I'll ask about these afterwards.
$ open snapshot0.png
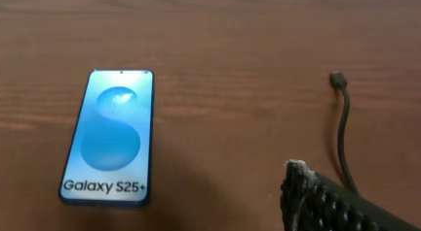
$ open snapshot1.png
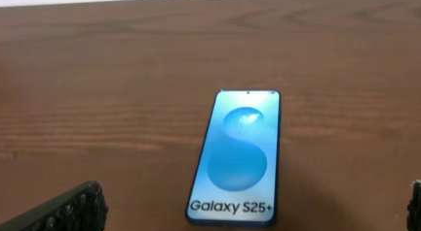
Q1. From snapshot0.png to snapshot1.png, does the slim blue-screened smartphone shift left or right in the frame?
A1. right

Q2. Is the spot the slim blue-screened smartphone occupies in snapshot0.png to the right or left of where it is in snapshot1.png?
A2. left

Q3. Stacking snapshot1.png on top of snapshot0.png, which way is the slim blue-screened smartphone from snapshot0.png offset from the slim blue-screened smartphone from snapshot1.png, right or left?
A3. left

